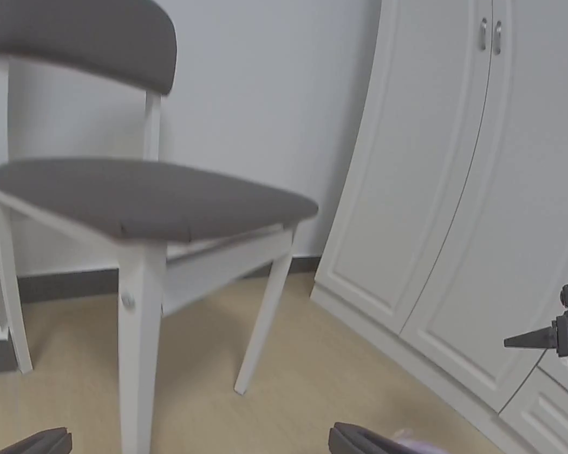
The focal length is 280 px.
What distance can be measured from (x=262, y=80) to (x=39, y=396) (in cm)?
109.7

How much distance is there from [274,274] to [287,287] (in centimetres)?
75.2

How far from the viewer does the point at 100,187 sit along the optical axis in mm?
201

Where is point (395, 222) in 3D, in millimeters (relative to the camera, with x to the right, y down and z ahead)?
(366, -25, 949)

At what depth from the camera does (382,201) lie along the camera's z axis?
0.984m

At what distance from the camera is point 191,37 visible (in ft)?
2.405

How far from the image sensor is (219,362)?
636 mm

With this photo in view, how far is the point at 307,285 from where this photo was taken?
1.318 metres

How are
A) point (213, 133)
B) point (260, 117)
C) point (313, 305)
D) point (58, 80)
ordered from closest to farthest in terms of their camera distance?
1. point (58, 80)
2. point (213, 133)
3. point (260, 117)
4. point (313, 305)

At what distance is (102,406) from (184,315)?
1.359 ft

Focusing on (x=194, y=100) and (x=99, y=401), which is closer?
(x=99, y=401)

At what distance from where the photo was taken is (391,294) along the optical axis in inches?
36.90

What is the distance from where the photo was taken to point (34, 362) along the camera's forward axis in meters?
0.397

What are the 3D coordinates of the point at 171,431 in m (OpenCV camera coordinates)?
(-0.188, 0.374, 0.398)

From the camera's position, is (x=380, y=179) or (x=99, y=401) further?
(x=380, y=179)

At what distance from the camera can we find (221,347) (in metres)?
0.697

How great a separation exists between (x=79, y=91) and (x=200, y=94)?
347mm

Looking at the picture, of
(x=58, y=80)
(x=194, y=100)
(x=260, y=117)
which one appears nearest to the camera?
(x=58, y=80)

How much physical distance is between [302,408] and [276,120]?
92.1 cm

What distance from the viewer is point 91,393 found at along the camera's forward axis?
1.303 feet

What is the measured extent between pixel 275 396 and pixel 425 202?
71.3cm

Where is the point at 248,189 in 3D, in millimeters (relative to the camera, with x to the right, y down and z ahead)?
(-46, -51, 383)

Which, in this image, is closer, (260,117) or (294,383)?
(294,383)
